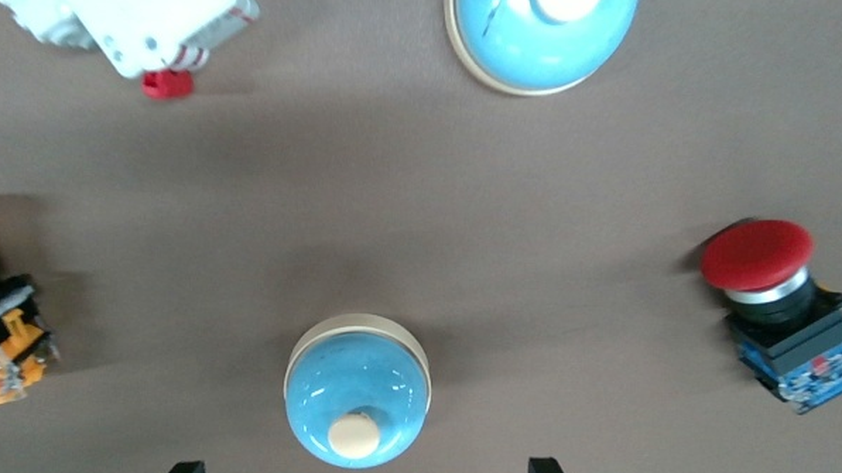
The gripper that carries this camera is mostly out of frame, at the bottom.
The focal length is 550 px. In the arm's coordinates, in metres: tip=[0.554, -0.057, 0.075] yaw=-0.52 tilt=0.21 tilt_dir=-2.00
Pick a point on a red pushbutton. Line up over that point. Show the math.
Red pushbutton: at (756, 254)
Going straight down, the gripper lands at: (370, 390)
Gap right in the image: about 0.148 m
Gap up in the image: about 0.048 m
Image right, in the arm's axes = (cos(yaw), sin(yaw)) = (cos(-0.52), sin(-0.52)) = (0.868, -0.497)
Image up, in the arm's axes = (-sin(yaw), cos(yaw)) = (0.497, 0.868)
Move = gap right * image right + gap up * image up = 0.148 * (0.868, -0.497) + 0.048 * (0.497, 0.868) = (0.152, -0.032) m
New position = tip + move = (0.554, -0.057) + (0.152, -0.032) = (0.706, -0.089) m
Length of the move = sqrt(0.152^2 + (-0.032)^2) = 0.155 m
Lined up before moving (within 0.02 m)? 0.155 >= 0.02, so no
